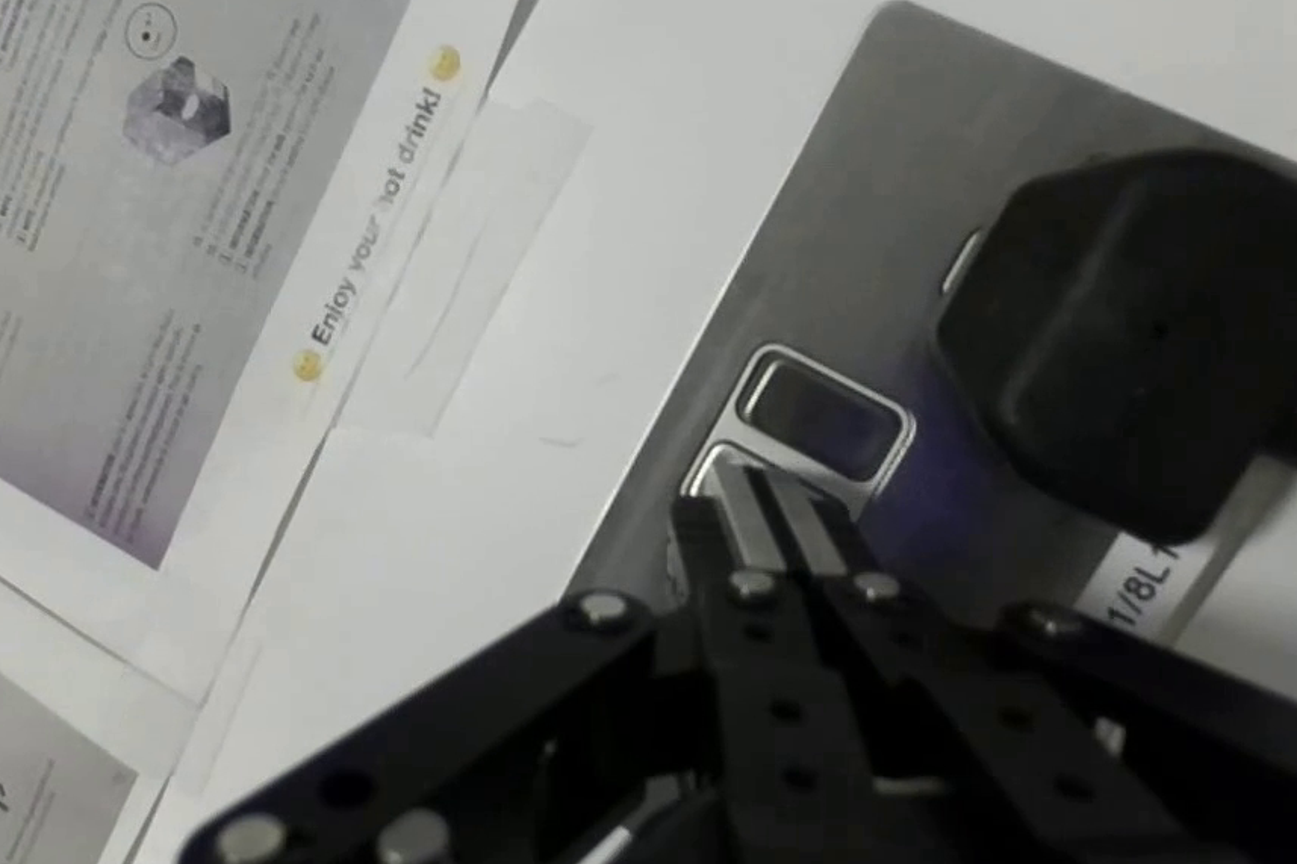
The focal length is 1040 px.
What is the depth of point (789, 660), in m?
0.105
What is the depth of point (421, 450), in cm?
19.8
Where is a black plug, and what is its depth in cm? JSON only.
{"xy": [1169, 274], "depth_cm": 13.5}
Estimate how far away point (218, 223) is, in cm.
20.6
